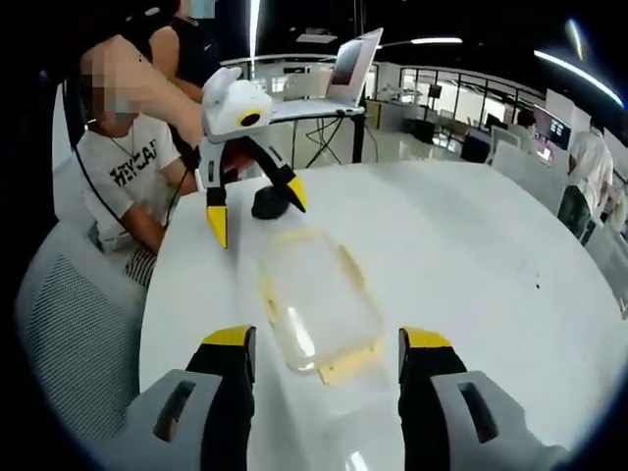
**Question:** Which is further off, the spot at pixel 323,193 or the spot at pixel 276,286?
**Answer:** spot at pixel 323,193

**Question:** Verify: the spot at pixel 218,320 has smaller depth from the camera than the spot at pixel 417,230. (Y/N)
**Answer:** Y.

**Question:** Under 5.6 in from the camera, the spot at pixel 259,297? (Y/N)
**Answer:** N.

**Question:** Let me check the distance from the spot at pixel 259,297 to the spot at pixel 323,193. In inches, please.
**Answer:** 9.6

